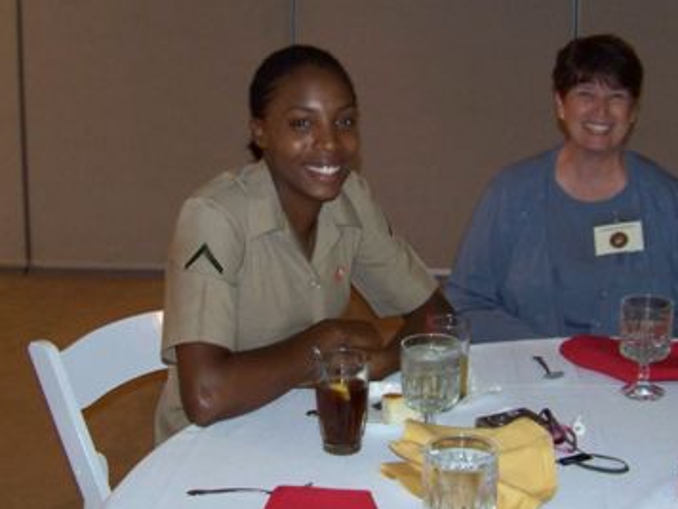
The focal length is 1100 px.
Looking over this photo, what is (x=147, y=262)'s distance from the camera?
20.8 feet

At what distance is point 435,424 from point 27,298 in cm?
442

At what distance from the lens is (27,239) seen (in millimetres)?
6391

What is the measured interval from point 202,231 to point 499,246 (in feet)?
3.27

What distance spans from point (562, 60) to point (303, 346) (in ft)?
4.43

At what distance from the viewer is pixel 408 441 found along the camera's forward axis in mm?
1686

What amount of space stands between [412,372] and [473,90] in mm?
4392

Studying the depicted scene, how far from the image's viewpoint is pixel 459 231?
20.1 feet

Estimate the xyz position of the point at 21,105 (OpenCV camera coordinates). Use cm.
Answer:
(-174, -82, 625)

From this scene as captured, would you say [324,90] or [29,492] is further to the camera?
[29,492]

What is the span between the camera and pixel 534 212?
290 cm

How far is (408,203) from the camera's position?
6.16 metres

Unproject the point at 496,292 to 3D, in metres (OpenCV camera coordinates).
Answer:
(0.43, 0.10, 2.95)

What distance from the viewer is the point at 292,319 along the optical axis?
7.86 ft

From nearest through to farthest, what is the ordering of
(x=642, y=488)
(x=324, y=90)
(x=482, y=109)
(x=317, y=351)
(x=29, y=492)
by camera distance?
(x=642, y=488)
(x=317, y=351)
(x=324, y=90)
(x=29, y=492)
(x=482, y=109)

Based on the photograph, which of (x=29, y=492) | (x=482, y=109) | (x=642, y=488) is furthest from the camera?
(x=482, y=109)

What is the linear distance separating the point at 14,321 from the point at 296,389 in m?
3.73

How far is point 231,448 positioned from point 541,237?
4.48 ft

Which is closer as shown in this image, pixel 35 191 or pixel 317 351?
pixel 317 351

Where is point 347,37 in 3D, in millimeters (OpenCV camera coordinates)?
(48, -1180, 5970)

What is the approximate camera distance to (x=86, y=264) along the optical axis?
6369 millimetres

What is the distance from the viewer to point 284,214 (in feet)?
7.77
